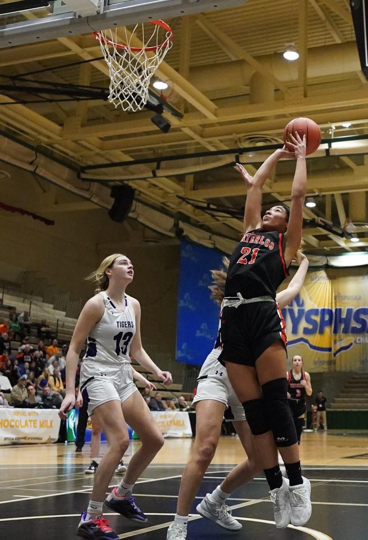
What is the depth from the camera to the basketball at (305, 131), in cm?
447.7
